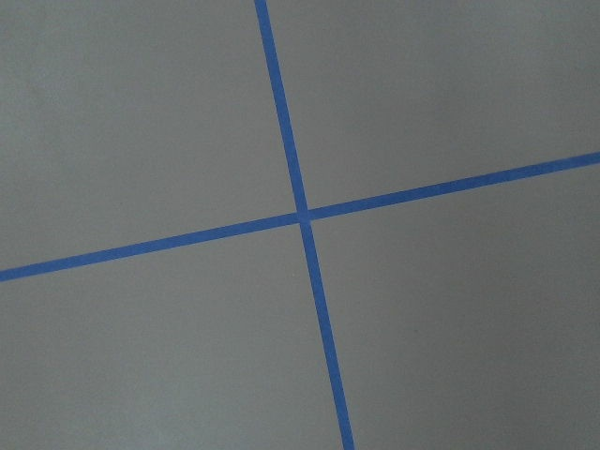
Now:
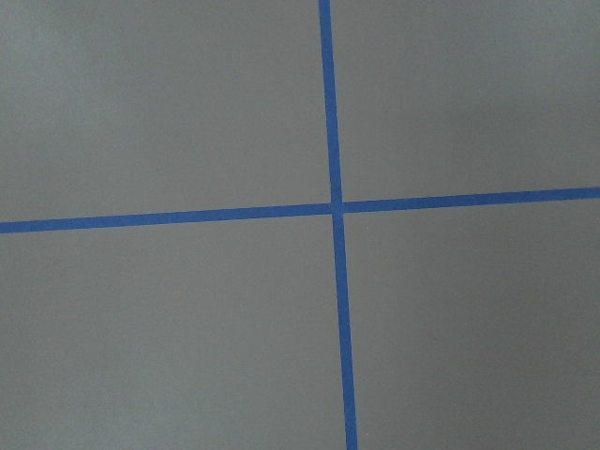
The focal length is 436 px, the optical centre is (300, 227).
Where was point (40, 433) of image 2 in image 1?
[26, 411]
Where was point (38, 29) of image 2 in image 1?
out of view
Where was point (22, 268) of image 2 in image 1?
out of view
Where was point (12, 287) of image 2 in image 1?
out of view
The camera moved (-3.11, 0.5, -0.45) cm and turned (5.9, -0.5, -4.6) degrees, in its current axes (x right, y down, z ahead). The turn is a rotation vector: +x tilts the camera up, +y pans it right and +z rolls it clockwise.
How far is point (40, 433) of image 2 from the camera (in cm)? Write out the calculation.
Same point in image 1: (26, 411)
Lens distortion: small
Corrected for the turn = (26, 411) rotated by (-5.9, 0.5, 4.6) degrees = (2, 441)
Shift in x = 2 - 40 = -38 px
Pixels from centre = 2 - 300 = -298 px
Depth = (focal length · move right - pixels from centre · move ahead) / shift = (436 · (-3.11) - (-298) · (-0.45)) / (-38) = (-1355.96 - 134.1) / (-38) = -1490.06 / (-38) = 39.2 cm
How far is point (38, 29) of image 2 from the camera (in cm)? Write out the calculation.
Same point in image 1: out of view, so can't triangulate
Depth ≈ 39.2 cm
